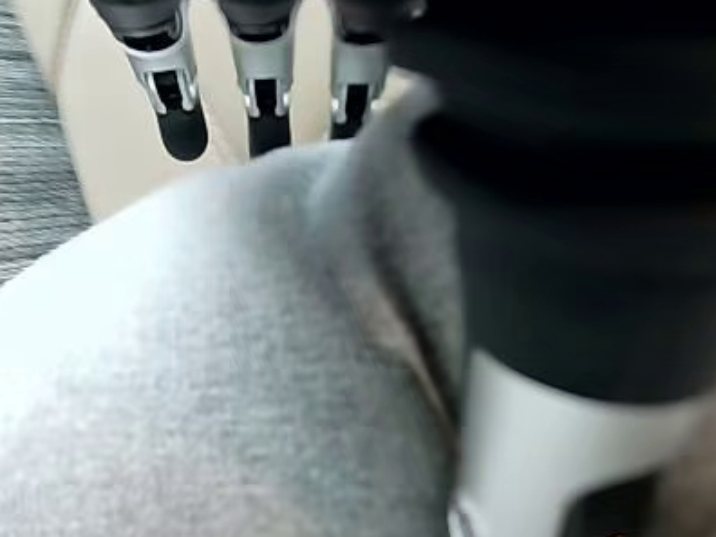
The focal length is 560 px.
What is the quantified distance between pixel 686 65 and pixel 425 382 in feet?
0.213

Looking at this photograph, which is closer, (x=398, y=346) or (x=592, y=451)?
(x=592, y=451)

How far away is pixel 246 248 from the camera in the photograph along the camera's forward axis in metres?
0.105

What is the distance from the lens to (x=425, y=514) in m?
0.096

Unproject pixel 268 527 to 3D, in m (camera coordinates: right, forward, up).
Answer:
(-0.014, 0.092, -0.042)

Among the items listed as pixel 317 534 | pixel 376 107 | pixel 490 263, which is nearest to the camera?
pixel 490 263

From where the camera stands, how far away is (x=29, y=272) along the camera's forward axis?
104 millimetres

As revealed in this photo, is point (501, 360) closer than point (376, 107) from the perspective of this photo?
Yes

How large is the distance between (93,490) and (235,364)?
1.12 inches

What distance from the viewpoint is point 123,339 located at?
98 mm

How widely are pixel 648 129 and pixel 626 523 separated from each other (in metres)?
0.057

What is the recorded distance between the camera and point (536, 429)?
0.075 meters

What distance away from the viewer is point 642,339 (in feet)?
0.205

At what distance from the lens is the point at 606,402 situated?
0.225 feet

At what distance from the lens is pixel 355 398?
0.098 meters

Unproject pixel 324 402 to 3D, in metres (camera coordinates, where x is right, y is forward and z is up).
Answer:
(-0.006, 0.098, -0.023)

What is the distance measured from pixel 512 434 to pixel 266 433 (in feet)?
0.134

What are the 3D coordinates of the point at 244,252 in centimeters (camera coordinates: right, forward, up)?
(-2.1, 10.4, 0.3)

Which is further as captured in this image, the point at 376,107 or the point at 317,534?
the point at 376,107

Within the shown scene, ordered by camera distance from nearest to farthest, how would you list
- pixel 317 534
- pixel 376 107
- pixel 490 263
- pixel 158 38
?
1. pixel 490 263
2. pixel 317 534
3. pixel 158 38
4. pixel 376 107

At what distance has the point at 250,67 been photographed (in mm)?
158

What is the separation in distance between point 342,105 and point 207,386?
9.7 cm

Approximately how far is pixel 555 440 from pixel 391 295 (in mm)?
37
